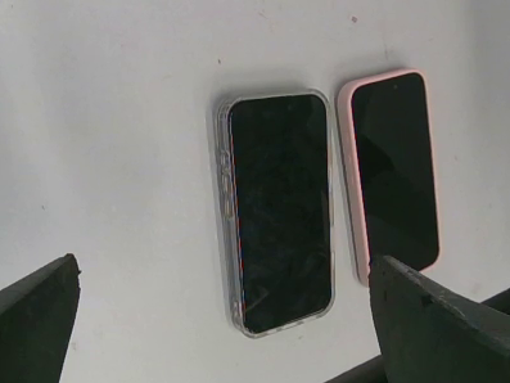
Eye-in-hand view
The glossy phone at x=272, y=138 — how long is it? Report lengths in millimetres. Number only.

146

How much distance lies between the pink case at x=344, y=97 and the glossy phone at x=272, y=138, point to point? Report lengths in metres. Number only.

0.061

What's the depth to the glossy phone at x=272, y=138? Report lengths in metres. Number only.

0.299

